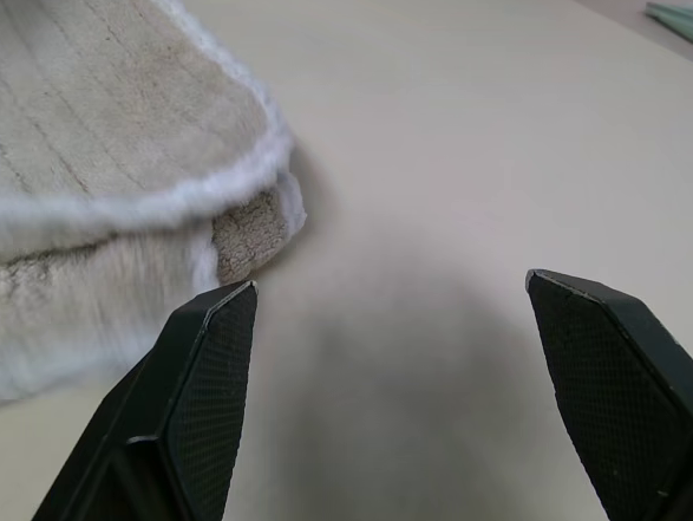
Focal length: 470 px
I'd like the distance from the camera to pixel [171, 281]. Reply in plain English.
In this image, the depth of pixel [171, 281] is roughly 5.0 inches.

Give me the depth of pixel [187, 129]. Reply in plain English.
From the viewpoint of this photo, pixel [187, 129] is 6.6 inches away.

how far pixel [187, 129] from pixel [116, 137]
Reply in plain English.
Measured in 3D, the distance from pixel [187, 129] to pixel [116, 137] is 1.0 inches.

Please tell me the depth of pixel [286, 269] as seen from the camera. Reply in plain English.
From the viewpoint of this photo, pixel [286, 269] is 6.3 inches away.

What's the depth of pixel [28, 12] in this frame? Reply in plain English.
From the viewpoint of this photo, pixel [28, 12] is 8.0 inches away.

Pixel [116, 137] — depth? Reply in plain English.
Judging by eye, pixel [116, 137] is 6.4 inches from the camera.

